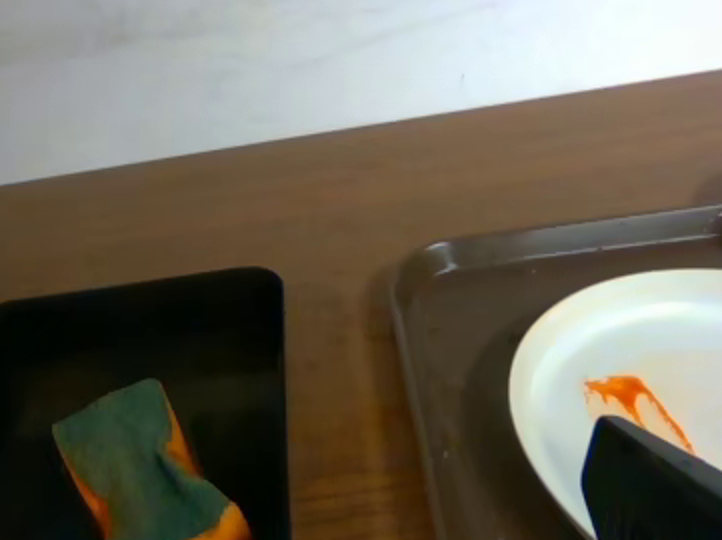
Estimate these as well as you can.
Tell me the along-axis distance from the gripper's tips to the sponge near (x=173, y=525). Measure in centimetres.
10.4

Find the gripper-frame vertical offset from the pointing axis to the sponge near (x=173, y=525). Measure in centimetres.
down: 14.1

What is the projected distance from the fingertips to the brownish tray near (x=479, y=285) along the approach direction in centimetres?
26.0

How should I move, left or right, to get my gripper in line with the brownish tray near (x=479, y=285)?
right

In image terms, is the sponge near (x=173, y=525) left of the end effector?
Yes.

